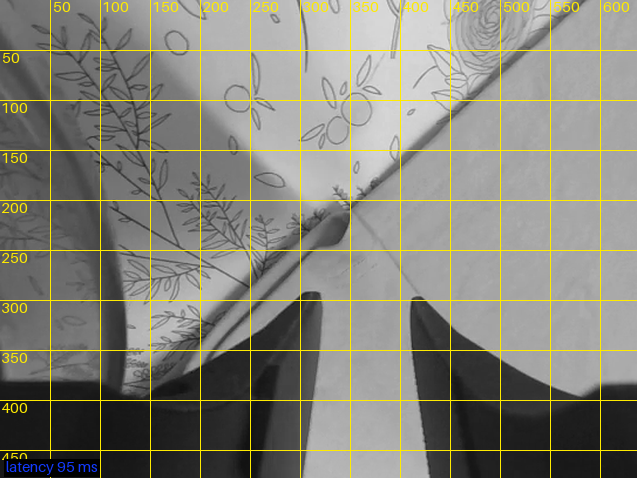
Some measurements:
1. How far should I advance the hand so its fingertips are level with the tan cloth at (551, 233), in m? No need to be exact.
0.10 metres
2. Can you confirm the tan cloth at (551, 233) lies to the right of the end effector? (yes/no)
yes
